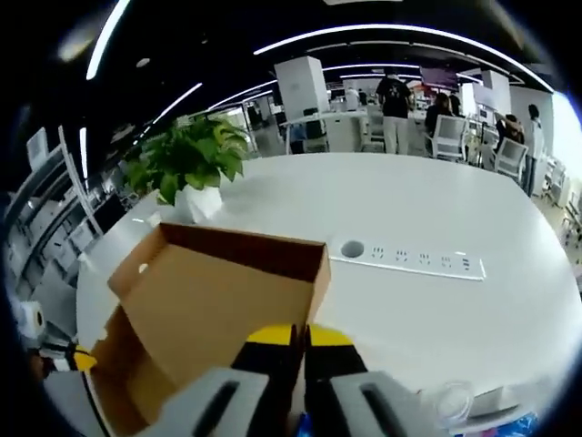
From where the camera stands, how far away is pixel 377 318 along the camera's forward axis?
0.218 m

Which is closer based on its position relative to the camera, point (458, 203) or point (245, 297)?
point (245, 297)

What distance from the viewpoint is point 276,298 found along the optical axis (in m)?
0.164

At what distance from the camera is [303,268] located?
0.170 metres

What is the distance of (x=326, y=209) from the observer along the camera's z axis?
1.444 feet

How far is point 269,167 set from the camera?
2.653 ft

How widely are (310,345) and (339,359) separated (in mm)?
18

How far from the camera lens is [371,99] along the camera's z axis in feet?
14.793

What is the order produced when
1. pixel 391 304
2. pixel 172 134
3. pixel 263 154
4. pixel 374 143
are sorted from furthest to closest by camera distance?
pixel 263 154 > pixel 374 143 > pixel 172 134 > pixel 391 304

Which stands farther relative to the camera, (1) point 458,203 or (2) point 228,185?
(2) point 228,185

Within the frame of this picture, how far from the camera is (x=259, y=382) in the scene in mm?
52

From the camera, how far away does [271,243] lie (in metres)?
0.172

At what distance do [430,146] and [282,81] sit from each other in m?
4.465

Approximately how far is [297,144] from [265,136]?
210.3cm

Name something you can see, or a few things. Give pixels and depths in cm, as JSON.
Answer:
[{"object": "white power strip", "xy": [409, 259], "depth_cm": 27.8}, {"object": "lid", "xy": [218, 301], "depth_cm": 17.0}]

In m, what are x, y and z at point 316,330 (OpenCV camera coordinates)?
(0.010, 0.054, 0.100)

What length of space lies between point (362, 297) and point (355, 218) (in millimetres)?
192

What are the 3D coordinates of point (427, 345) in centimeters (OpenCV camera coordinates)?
(15.8, 13.6, 16.7)
